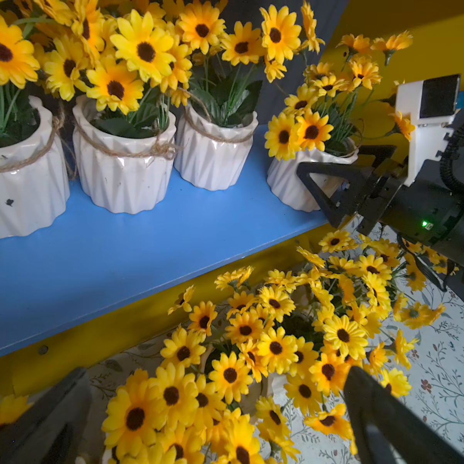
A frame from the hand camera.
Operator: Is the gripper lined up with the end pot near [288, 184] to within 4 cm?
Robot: no
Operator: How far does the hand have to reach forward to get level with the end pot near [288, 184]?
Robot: 25.4 cm more.
